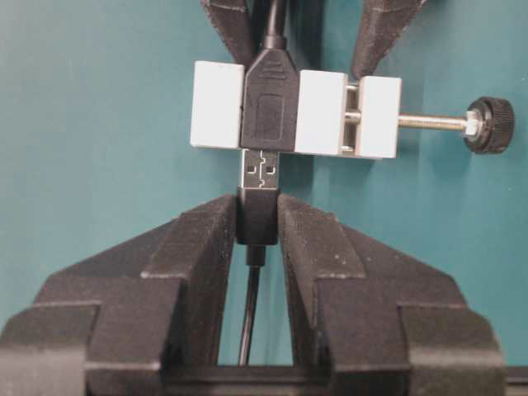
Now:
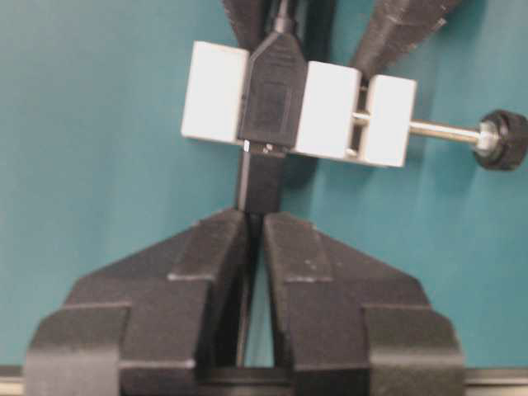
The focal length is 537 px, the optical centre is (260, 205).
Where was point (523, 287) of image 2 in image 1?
[503, 274]
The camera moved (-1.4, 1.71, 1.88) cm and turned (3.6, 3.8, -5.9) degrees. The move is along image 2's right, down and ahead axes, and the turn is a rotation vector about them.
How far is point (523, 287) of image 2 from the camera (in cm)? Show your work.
Same point in image 1: (503, 274)
Lens distortion: small
Without the rotation = (503, 274) rotated by (-3.6, -3.8, 5.9) degrees = (454, 329)
Shift in x = 454 − 523 = -69 px
Pixels from centre = 454 − 260 = 194 px
Depth = (focal length × move right − pixels from centre × move ahead) ÷ shift = (537 × (-1.4) − 194 × 1.88) ÷ (-69) = (-751.8 − 364.72) ÷ (-69) = -1116.52 ÷ (-69) = 16.2 cm
